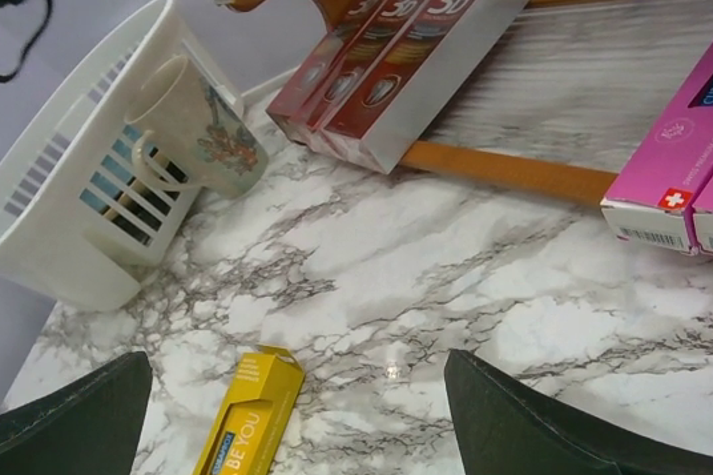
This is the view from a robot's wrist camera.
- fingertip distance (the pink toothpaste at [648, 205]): 186 millimeters.
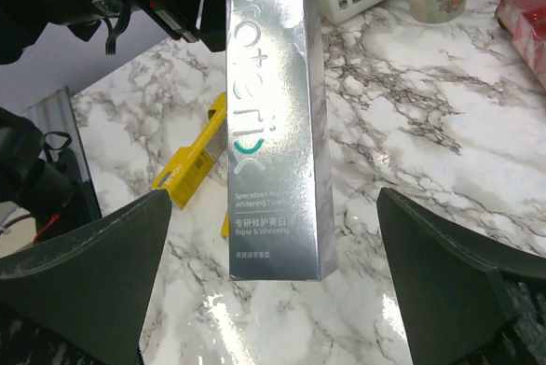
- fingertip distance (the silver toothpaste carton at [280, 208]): 15 millimeters.
